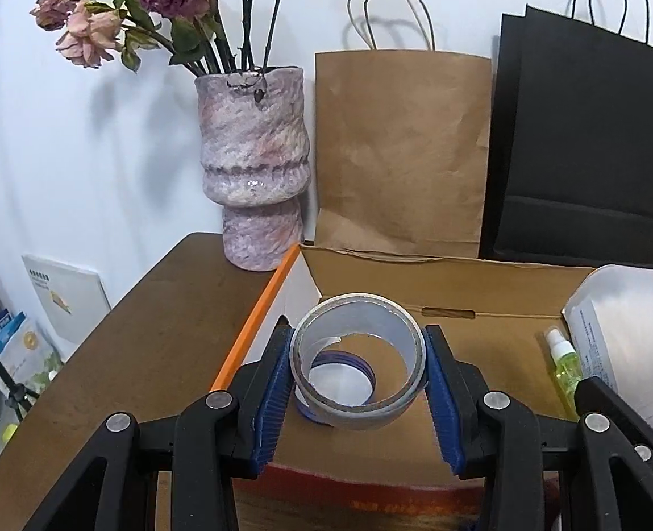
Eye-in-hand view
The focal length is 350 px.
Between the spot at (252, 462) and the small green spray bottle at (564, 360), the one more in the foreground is the spot at (252, 462).
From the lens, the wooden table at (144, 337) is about thirteen inches away.
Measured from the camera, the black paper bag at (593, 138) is ten inches away.
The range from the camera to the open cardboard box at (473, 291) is thirteen inches.
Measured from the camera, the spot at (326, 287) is fourteen inches away.
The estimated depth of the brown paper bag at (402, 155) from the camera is fourteen inches.
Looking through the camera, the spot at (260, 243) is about sixteen inches away.
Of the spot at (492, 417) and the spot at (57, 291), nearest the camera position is the spot at (492, 417).
